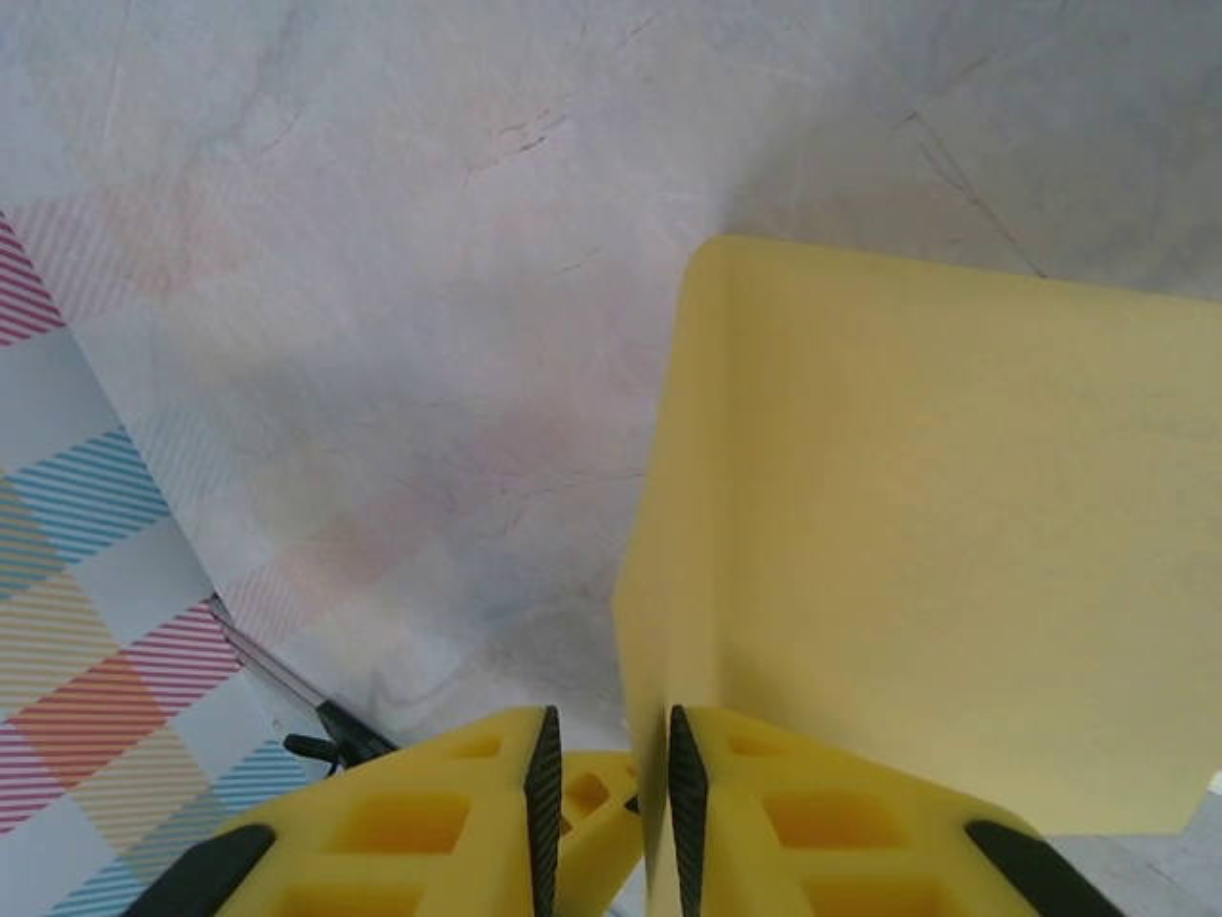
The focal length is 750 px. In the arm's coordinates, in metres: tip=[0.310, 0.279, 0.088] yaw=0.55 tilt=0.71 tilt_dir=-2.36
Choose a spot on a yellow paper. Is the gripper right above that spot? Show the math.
Yellow paper: pixel (927, 545)
Spot straight below the gripper: (863, 476)
Gap right in the image ≈ 0.014 m
Gap up in the image ≈ -0.010 m
Image right, in the arm's axes = (cos(yaw), sin(yaw)) = (cos(0.55), sin(0.55)) = (0.853, 0.523)
Image up, in the arm's axes = (-sin(yaw), cos(yaw)) = (-0.523, 0.853)
Move = gap right × image right + gap up × image up = 0.014 × (0.853, 0.523) + (-0.010) × (-0.523, 0.853) = (0.017, -0.001) m
Goal = tip + move = (0.310, 0.279) + (0.017, -0.001) = (0.327, 0.278) m
Distance to move = √(0.017² + (-0.001)²) = 0.017 m
Lined up (within 0.02 m)? 0.017 < 0.02, so yes
